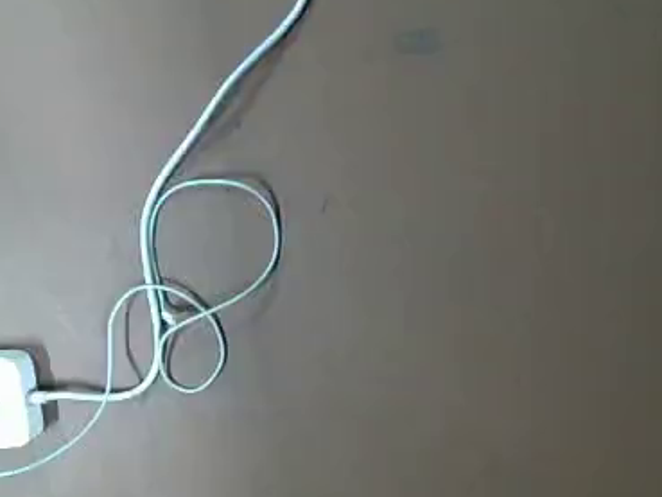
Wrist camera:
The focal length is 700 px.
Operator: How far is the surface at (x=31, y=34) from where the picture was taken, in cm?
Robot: 60.2 cm
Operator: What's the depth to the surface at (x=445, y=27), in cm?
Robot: 56.3 cm
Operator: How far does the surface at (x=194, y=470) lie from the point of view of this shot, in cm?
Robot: 65.2 cm
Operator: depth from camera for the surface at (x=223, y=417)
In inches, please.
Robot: 25.2 in
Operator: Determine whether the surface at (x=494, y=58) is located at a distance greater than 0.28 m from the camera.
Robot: Yes
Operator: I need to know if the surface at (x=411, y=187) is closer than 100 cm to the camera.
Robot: Yes
